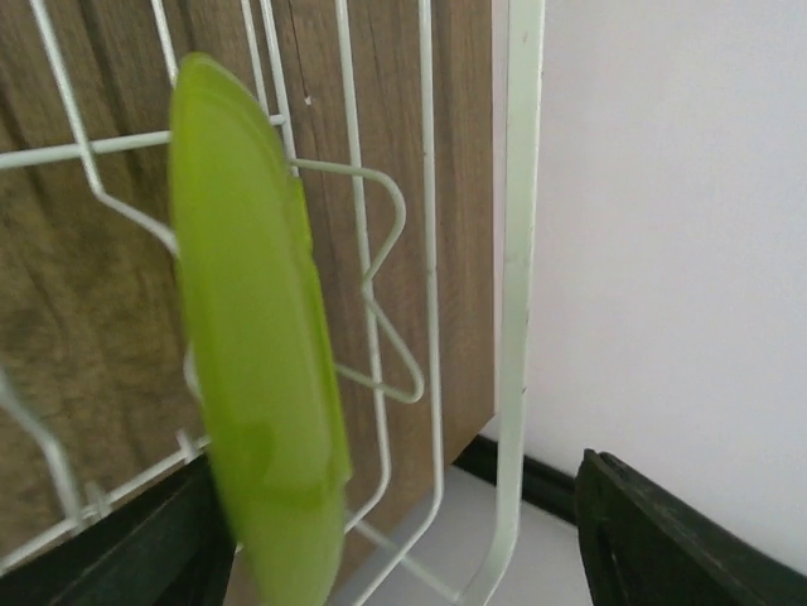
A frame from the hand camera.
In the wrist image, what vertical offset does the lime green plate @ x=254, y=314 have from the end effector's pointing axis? Up: 3.5 centimeters
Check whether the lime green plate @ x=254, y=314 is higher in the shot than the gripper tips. Yes
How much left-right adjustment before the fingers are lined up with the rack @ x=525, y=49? Right: 3.2 centimeters
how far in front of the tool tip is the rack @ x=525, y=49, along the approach 8.1 centimeters
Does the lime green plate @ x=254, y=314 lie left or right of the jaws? Left
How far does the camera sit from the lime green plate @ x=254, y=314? 8.2 centimeters
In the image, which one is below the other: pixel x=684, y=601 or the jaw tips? Pixel x=684, y=601
